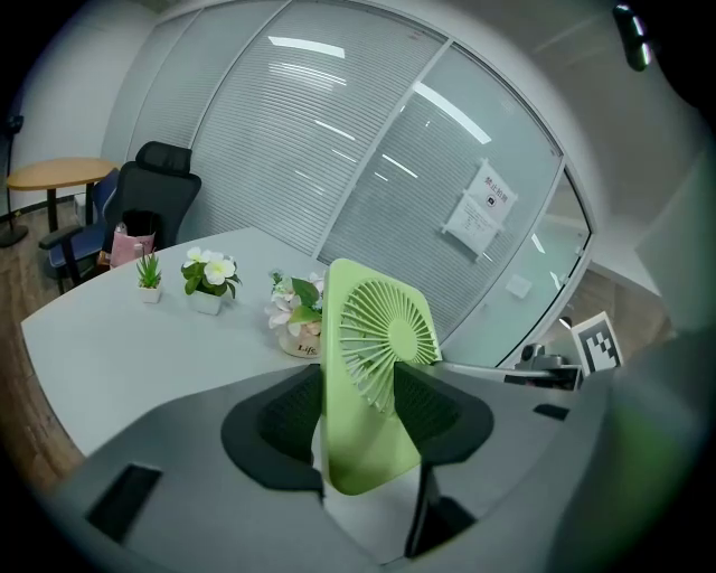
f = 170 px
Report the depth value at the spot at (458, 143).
66.1 cm
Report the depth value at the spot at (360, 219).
84.7 cm
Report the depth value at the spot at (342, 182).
76.5 cm
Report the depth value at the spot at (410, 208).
81.9 cm
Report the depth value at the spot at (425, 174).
74.3 cm
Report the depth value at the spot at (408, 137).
66.9 cm
